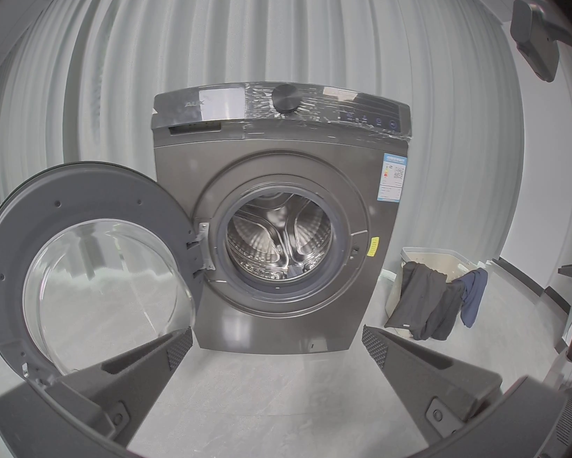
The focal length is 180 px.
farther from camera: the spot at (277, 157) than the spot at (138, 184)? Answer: Yes.
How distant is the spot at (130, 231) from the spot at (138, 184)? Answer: Roughly 3.1 inches.
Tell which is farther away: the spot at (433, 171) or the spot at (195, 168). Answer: The spot at (433, 171).
